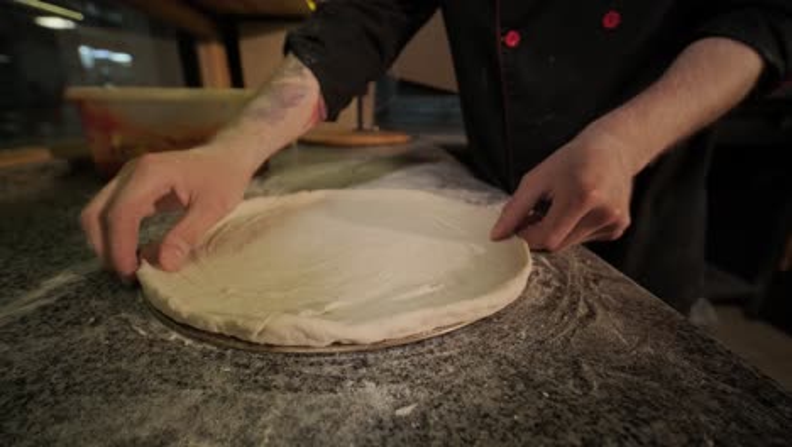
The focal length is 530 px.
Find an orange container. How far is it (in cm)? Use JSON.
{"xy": [151, 119], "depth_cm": 72.5}
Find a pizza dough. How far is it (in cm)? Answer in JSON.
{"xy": [344, 268], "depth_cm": 45.8}
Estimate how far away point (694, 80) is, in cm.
47.4
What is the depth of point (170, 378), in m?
0.35
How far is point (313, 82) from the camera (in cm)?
64.0
